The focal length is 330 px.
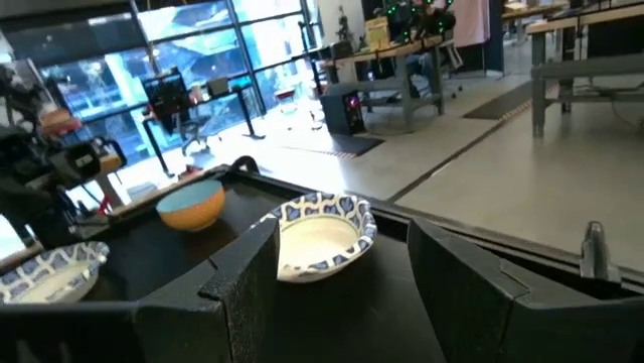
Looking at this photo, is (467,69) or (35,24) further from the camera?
(467,69)

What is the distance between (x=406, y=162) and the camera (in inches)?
111.03

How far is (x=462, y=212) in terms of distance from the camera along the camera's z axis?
195.5 cm

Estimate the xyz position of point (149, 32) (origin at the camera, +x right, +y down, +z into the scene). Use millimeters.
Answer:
(-2241, -1936, 4215)

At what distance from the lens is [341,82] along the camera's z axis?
4.320 metres

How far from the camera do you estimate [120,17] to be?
13.386ft

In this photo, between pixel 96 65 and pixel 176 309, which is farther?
pixel 96 65

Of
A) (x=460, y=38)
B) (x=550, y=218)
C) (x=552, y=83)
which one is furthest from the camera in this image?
(x=460, y=38)

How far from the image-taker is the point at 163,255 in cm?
52.8

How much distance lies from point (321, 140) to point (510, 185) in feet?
7.523

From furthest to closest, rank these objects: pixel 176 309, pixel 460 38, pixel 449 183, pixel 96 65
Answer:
pixel 460 38, pixel 96 65, pixel 449 183, pixel 176 309

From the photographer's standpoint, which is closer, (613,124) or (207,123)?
(613,124)

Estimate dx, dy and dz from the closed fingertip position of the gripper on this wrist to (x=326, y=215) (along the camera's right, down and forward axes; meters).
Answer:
(-0.003, 0.031, 0.369)

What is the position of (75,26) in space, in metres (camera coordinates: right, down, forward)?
(-2.940, -1.851, 3.868)

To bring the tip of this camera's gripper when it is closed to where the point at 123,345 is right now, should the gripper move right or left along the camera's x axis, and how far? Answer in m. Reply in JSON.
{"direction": "left", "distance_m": 0.032}

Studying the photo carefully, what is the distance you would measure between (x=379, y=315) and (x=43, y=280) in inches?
20.32

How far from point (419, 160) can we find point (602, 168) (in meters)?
1.198

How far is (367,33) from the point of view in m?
3.439

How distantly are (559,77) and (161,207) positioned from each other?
9.471 ft

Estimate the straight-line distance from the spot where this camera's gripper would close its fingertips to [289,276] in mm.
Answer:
246

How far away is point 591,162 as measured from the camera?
82.71 inches

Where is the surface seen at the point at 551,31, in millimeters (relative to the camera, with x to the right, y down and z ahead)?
(1647, -1068, 2305)

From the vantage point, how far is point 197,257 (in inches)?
19.45

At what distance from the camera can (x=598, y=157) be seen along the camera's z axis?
83.73 inches

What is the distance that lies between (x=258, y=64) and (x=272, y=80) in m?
0.311

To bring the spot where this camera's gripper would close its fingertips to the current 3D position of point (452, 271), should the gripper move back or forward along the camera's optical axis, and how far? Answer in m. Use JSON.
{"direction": "back", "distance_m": 0.031}

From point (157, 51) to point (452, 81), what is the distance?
14.211 feet
